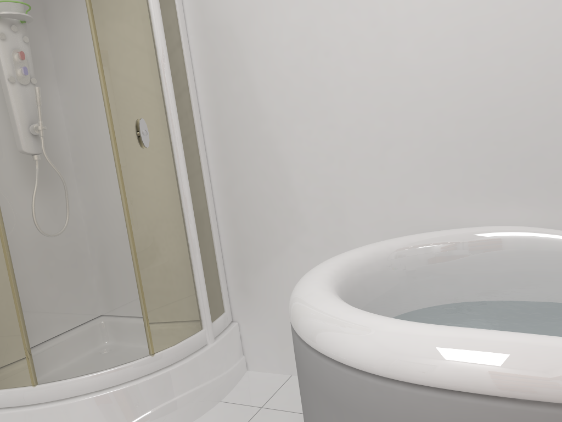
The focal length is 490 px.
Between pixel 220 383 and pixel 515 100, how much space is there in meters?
1.54

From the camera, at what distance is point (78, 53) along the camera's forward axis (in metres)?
2.40

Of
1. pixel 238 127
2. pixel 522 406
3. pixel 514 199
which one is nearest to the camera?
pixel 522 406

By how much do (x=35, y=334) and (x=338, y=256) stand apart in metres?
1.65

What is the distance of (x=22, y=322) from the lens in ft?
5.43

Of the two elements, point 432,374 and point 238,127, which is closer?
point 432,374

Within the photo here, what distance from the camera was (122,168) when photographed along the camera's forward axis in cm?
174

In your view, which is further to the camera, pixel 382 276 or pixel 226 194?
pixel 226 194

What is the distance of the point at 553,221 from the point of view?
5.19 feet

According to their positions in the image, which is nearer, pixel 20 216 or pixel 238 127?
pixel 238 127

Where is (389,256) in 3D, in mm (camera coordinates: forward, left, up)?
(1518, -338, -141)

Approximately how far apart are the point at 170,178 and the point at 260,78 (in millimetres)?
542

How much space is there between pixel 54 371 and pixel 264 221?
1.25m

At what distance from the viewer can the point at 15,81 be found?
6.88 ft

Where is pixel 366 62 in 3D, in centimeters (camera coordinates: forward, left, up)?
(177, -31, 54)

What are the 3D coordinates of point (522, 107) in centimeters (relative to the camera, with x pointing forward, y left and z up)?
(157, -78, 33)

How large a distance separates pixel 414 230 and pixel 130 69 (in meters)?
1.19

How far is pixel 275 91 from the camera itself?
6.42ft

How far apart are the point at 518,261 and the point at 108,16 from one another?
159 cm

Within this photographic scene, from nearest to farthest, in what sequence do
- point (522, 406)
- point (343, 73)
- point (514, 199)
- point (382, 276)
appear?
point (522, 406) < point (382, 276) < point (514, 199) < point (343, 73)

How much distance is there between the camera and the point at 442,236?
1.58m

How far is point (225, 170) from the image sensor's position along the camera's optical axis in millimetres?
2135

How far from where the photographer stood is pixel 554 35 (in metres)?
1.49
